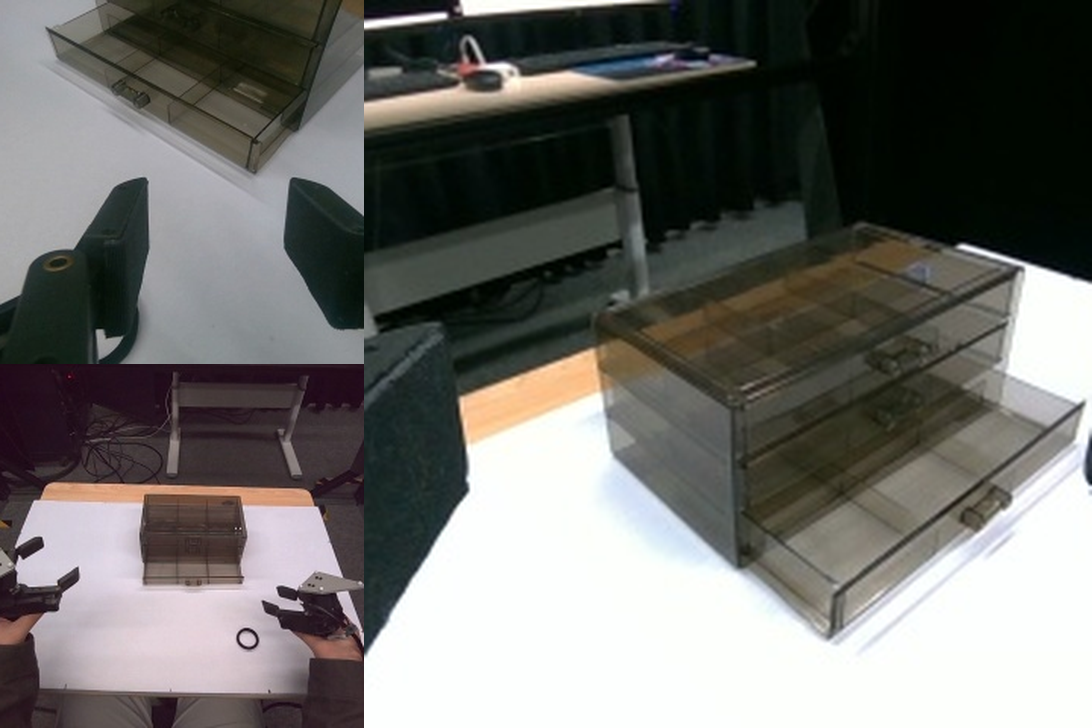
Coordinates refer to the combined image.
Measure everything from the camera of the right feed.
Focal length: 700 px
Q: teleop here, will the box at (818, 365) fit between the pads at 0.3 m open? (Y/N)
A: Y
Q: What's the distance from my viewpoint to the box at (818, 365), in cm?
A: 34.3 cm
